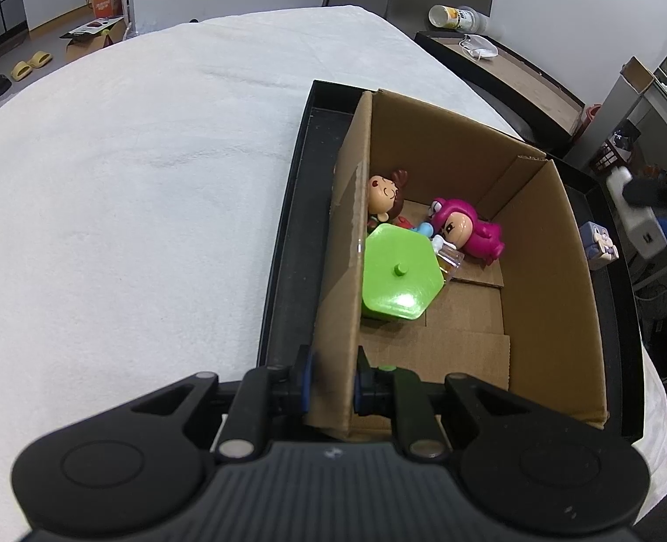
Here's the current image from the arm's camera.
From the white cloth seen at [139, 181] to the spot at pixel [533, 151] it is 30.4 centimeters.
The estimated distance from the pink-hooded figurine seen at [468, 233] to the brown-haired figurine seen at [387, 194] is 6.5 centimeters.
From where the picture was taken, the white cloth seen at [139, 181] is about 22.8 centimeters away.
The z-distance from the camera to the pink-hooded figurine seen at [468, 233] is 22.0 centimeters.
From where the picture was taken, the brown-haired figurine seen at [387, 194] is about 21.4 centimeters away.
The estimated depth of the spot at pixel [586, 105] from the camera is 55.6 centimeters.
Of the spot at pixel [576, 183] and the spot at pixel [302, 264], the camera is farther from the spot at pixel [576, 183].
